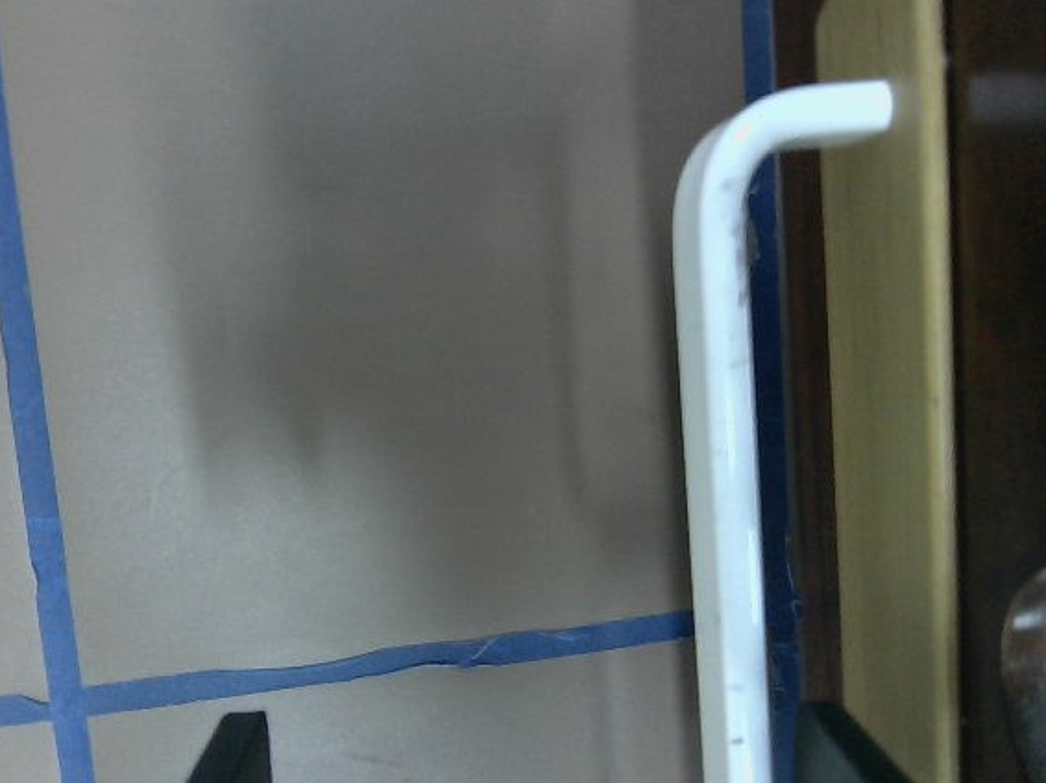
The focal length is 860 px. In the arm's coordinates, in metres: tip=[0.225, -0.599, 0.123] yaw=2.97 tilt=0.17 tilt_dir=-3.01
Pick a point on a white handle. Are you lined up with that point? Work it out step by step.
White handle: at (821, 115)
Going straight down, the gripper lands at: (437, 568)
Offset right in the picture ≈ 0.044 m
Offset up in the picture ≈ 0.105 m
Picture right, in the arm's axes = (cos(yaw), sin(yaw)) = (cos(2.97), sin(2.97)) = (-0.985, 0.171)
Picture up, in the arm's axes = (-sin(yaw), cos(yaw)) = (-0.171, -0.985)
Move = offset right × picture right + offset up × picture up = 0.044 × (-0.985, 0.171) + 0.105 × (-0.171, -0.985) = (-0.061, -0.096) m
Goal = tip + move = (0.225, -0.599) + (-0.061, -0.096) = (0.164, -0.695) m
Distance to move = √((-0.061)² + (-0.096)²) = 0.114 m
Lined up (within 0.02 m)? 0.114 ≥ 0.02, so no
